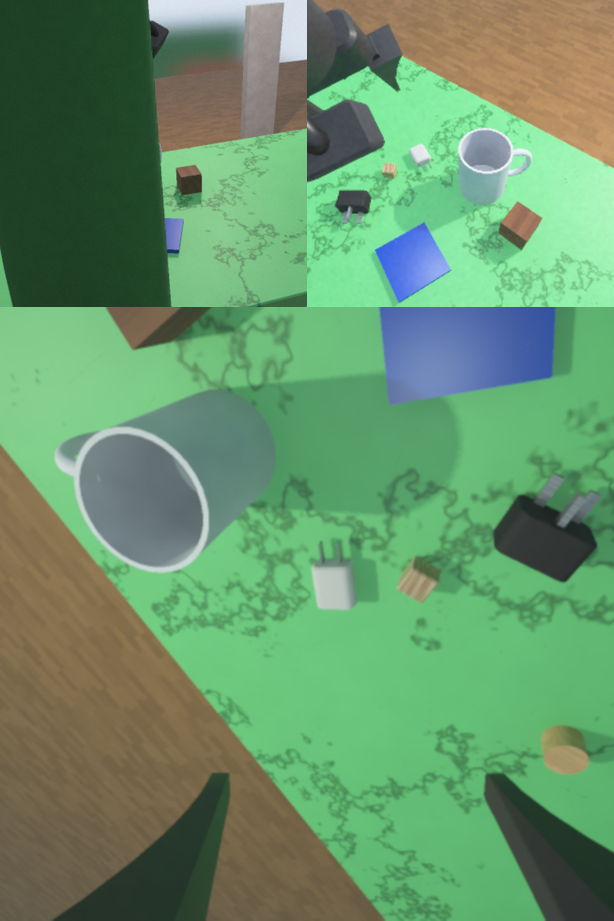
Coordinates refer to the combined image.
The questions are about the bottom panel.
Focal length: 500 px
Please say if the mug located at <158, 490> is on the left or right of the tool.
left
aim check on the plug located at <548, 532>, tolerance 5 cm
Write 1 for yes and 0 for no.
0
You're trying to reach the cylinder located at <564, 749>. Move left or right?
right
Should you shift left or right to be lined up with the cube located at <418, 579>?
right
